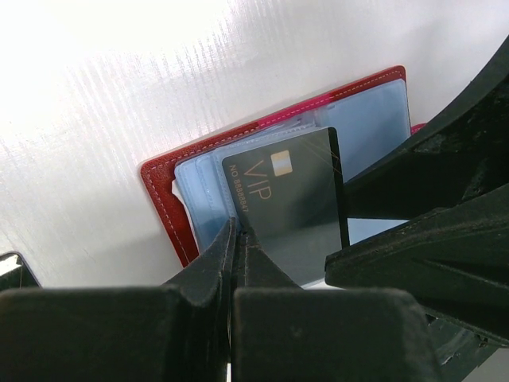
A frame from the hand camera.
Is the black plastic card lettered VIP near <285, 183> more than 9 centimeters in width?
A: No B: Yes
A
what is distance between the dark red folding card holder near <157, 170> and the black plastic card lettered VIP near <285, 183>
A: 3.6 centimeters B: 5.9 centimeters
B
